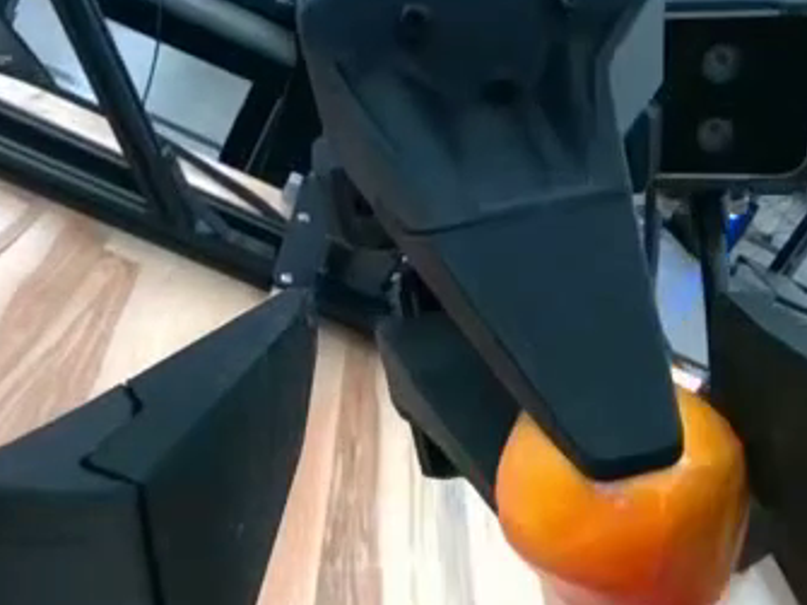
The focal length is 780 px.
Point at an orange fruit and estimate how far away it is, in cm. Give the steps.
Pixel: (629, 538)
Opposite edges: (501, 522), (745, 495)
Apparent size = √((745 - 501)² + (522 - 495)²) = 245 px
Actual size ≈ 2.8 cm
Depth = focal length · actual size / apparent size = 780 · 2.8 / 245 = 8.9 cm
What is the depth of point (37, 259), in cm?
47.7
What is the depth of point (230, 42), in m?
0.916
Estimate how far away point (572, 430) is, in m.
0.087
